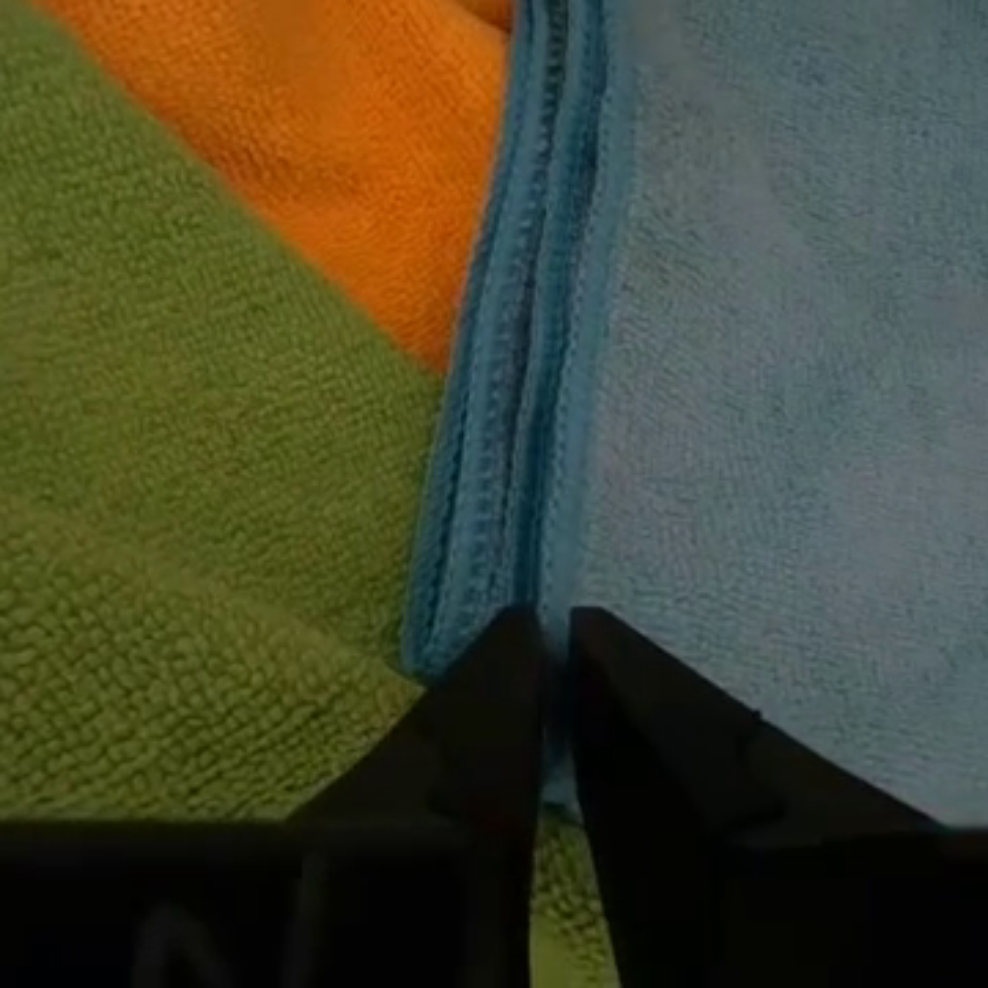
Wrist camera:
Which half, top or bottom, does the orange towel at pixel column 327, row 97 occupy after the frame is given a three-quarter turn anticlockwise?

Top

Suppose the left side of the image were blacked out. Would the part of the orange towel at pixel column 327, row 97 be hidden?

Yes

